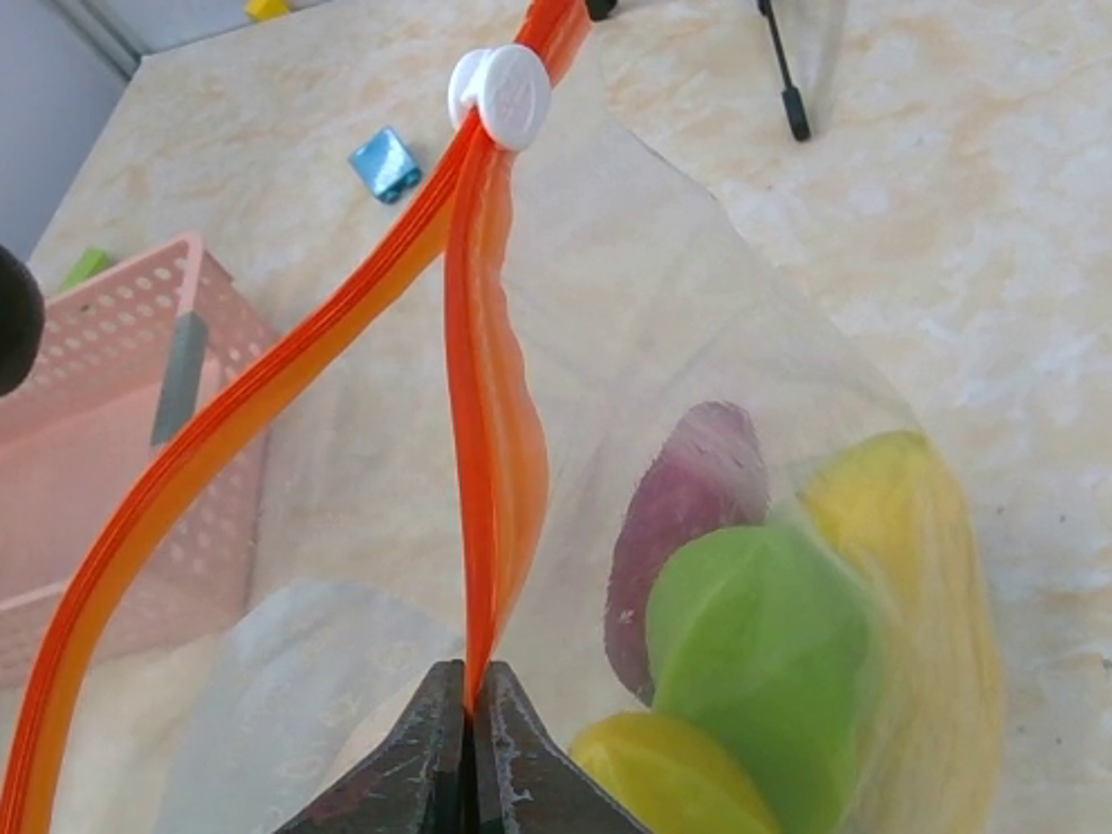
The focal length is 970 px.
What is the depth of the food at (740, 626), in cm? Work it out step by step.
Actual size ~ 5.9 cm
Edges: (673, 557), (856, 746)
Size in pixels = sqrt((856 - 673)**2 + (746 - 557)**2) = 263 px
Depth = focal length * actual size / size in pixels = 970 * 5.9 / 263 = 21.8 cm
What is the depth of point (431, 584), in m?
0.44
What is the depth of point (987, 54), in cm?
42.3
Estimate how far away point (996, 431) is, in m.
0.35
